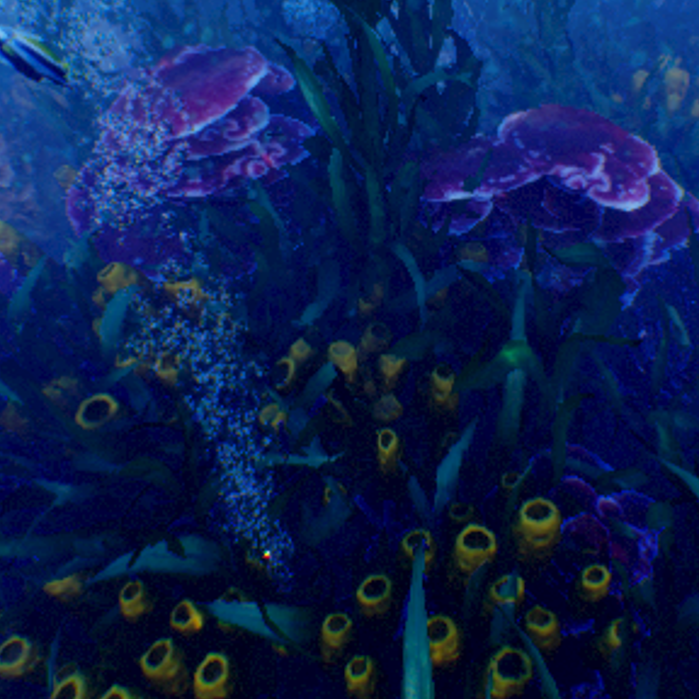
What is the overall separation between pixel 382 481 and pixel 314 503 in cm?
31

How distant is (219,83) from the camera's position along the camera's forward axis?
4.35 meters

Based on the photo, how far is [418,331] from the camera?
150 inches

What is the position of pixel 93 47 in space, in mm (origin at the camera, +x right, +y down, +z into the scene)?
(-3317, -3947, 9753)

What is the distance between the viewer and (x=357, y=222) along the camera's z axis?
3.93 metres

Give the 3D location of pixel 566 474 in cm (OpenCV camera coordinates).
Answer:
(98, 53, 358)

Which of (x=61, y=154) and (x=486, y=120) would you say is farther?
(x=61, y=154)

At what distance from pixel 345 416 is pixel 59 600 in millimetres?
1398

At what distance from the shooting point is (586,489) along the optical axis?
347 centimetres

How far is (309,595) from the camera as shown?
350cm

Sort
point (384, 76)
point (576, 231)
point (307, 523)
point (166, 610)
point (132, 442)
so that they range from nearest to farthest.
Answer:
point (384, 76) < point (166, 610) < point (307, 523) < point (132, 442) < point (576, 231)

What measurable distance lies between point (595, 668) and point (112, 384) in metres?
2.60

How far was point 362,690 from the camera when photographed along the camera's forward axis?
296cm

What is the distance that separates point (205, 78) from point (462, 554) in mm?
3038

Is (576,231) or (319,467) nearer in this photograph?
(319,467)

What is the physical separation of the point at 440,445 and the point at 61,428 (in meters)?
1.79

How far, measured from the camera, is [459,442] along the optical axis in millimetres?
3420

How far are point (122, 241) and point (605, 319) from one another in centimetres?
288

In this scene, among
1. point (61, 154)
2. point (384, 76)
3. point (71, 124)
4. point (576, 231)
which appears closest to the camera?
point (384, 76)

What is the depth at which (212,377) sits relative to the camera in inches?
156

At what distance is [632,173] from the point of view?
410 centimetres

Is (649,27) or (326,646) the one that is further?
(649,27)

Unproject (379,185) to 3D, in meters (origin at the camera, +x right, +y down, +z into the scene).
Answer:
(0.15, -0.80, 3.62)
